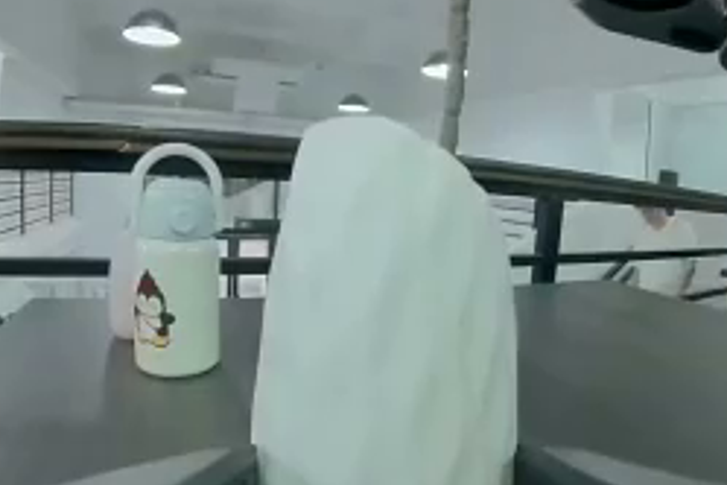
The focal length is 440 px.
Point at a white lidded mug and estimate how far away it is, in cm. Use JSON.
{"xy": [176, 299], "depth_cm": 37.2}
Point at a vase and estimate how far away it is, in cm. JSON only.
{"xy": [381, 448], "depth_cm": 8.5}
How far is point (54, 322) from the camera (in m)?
0.46
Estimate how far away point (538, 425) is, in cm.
34.8
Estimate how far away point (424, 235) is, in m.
0.09
